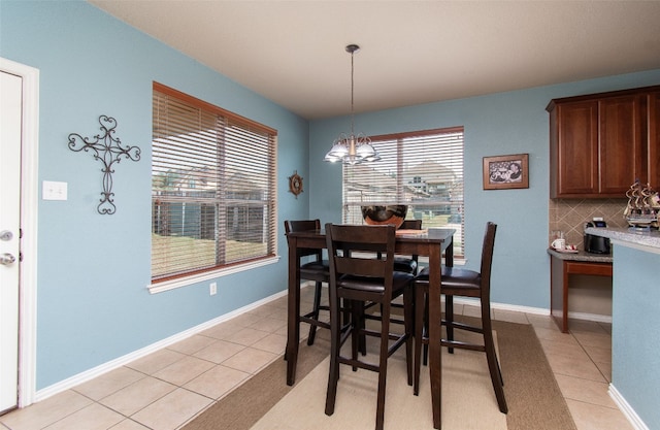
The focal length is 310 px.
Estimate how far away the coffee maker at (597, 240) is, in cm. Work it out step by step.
Opposite edges: (597, 217), (597, 254)
True span ≈ 36.3 cm
Span in pixels = 254 − 217 = 37 px
Depth = focal length × true span / span in pixels = 310 × 36.3 / 37 = 304.1 cm
